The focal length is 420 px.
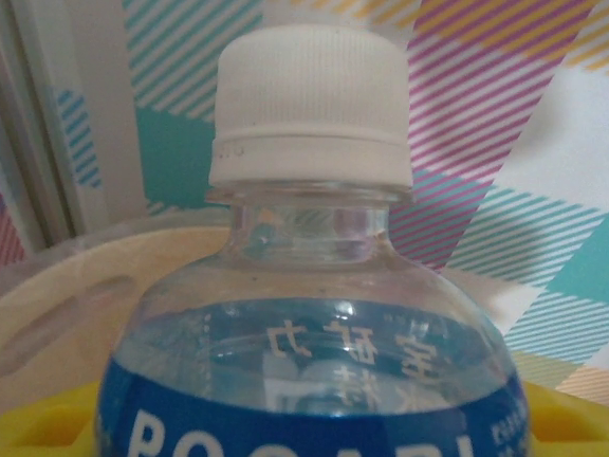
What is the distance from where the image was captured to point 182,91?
285mm

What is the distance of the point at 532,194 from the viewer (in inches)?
11.65

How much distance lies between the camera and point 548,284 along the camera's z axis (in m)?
0.347

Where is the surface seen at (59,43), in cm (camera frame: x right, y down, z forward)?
(-16.3, -12.3, 27.3)

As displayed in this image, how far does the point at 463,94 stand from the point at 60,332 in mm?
290

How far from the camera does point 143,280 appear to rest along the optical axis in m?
0.278

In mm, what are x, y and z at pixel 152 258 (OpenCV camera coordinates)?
(-98, 20, 268)

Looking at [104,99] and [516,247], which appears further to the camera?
[516,247]

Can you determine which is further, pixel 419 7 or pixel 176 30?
pixel 176 30

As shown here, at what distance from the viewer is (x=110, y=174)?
1.118 feet

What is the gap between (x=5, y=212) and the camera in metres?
0.323

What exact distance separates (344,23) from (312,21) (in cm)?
1.9

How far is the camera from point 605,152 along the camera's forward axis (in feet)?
0.880

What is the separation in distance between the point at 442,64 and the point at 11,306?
0.275 meters

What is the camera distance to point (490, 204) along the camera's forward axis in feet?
1.006

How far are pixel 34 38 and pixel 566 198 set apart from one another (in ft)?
1.234

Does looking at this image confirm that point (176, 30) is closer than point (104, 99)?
Yes
